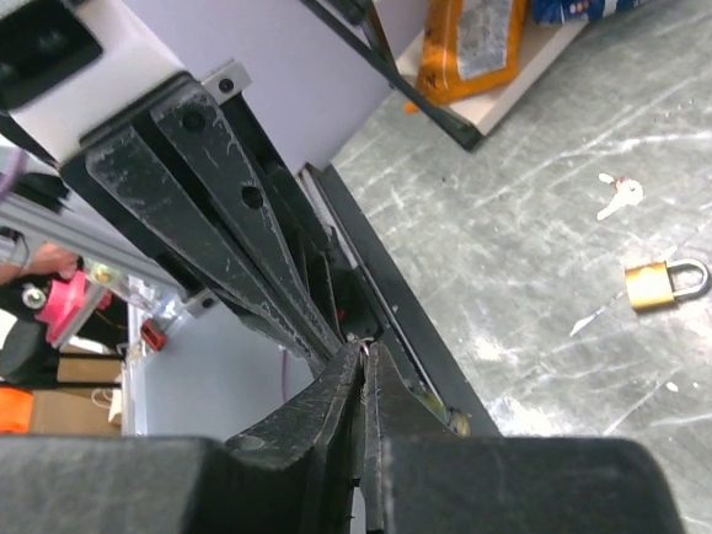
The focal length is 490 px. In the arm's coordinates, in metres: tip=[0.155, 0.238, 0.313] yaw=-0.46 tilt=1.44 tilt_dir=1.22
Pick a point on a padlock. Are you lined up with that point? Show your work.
Padlock: at (662, 281)
Where the gripper would land, going straight down: (643, 480)
Offset right in the image ≈ 0.053 m
Offset up in the image ≈ 0.143 m
Image right, in the arm's axes = (cos(yaw), sin(yaw)) = (cos(-0.46), sin(-0.46)) = (0.896, -0.444)
Image up, in the arm's axes = (-sin(yaw), cos(yaw)) = (0.444, 0.896)
Move = offset right · image right + offset up · image up = 0.053 · (0.896, -0.444) + 0.143 · (0.444, 0.896) = (0.111, 0.105) m
Target = tip + move = (0.155, 0.238) + (0.111, 0.105) = (0.266, 0.343) m
Distance to move = √(0.111² + 0.105²) = 0.153 m
Lined up (within 0.02 m)? 0.153 ≥ 0.02, so no
